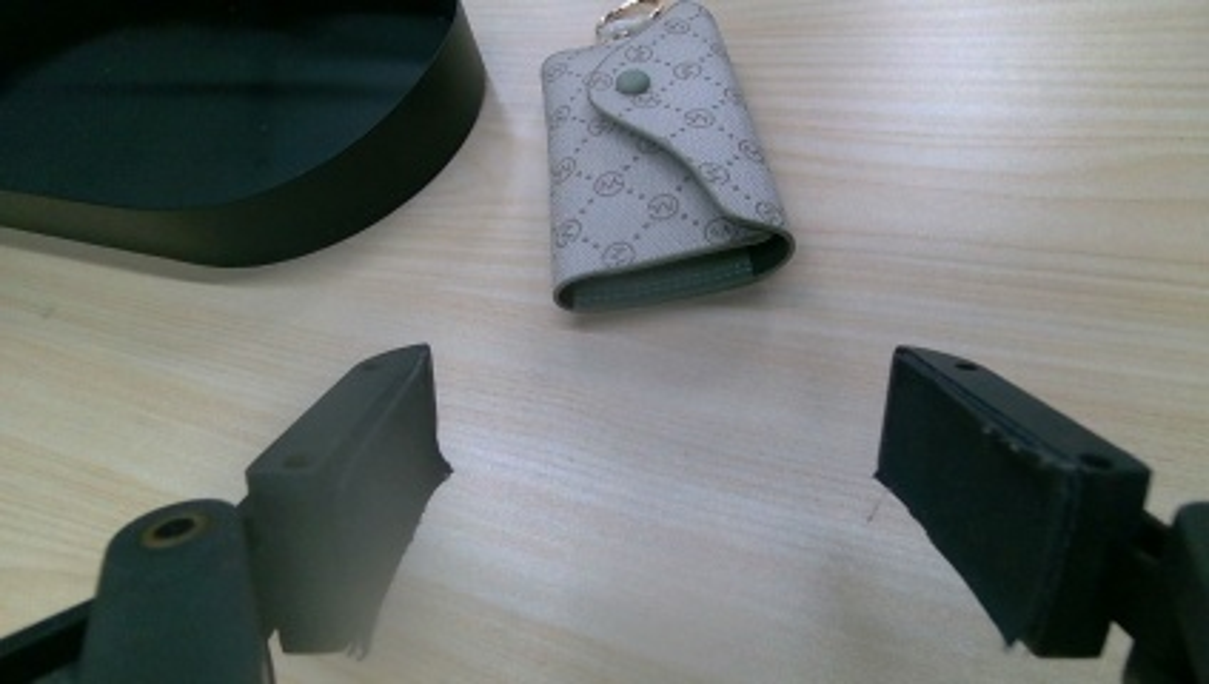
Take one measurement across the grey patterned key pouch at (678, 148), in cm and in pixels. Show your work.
True size: about 6.3 cm
Opposite edges: (547, 163), (760, 139)
Size in the image = sqrt((760 - 547)^2 + (163 - 139)^2) = 214 px
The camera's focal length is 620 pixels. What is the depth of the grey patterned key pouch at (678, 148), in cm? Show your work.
Distance = focal length * true size / size in the image = 620 * 6.3 / 214 = 18.3 cm
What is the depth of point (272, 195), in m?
0.191
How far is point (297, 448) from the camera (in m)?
0.069
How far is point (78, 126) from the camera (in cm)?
28.6
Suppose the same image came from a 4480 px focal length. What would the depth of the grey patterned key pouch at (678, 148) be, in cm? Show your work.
Distance = focal length * true size / size in the image = 4480 * 6.3 / 214 = 131.9 cm
